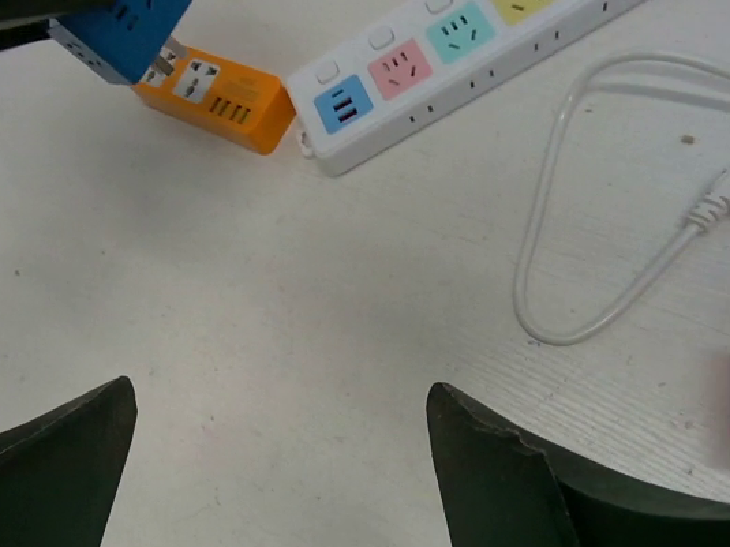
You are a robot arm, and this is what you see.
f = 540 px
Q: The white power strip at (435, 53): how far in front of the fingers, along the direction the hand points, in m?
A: Approx. 0.272 m.
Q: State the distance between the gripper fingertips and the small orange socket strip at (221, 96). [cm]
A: About 33.0 cm.
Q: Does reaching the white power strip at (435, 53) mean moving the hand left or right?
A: Right, as far as I can tell.
